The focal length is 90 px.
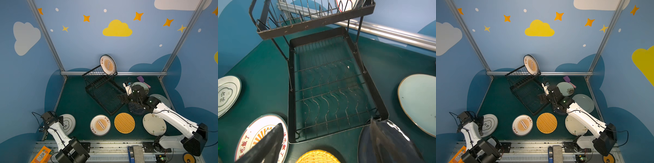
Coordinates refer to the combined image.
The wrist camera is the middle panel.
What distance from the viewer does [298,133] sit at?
0.32 m

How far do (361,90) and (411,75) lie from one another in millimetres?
188

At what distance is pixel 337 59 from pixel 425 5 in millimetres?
342

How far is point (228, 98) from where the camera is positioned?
408 mm

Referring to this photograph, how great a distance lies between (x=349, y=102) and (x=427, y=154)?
235 millimetres

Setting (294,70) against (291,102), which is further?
(294,70)

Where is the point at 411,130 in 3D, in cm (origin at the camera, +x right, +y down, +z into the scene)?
(25.8, 14.1, 30.0)

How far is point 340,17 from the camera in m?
0.19

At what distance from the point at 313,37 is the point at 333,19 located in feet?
0.94

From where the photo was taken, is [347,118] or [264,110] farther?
[264,110]

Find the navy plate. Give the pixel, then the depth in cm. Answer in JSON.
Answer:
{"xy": [365, 142], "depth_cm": 28.2}

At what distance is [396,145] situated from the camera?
0.225 ft

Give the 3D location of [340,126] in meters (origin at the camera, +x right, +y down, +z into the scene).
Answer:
(0.044, 0.139, 0.317)

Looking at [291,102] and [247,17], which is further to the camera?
[247,17]

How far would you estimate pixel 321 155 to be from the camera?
0.926 feet

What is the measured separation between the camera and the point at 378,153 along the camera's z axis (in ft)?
0.29

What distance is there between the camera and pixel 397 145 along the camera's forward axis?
6.8cm

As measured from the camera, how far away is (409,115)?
0.982 feet

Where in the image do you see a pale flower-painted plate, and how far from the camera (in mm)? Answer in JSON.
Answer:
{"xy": [422, 104], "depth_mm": 322}
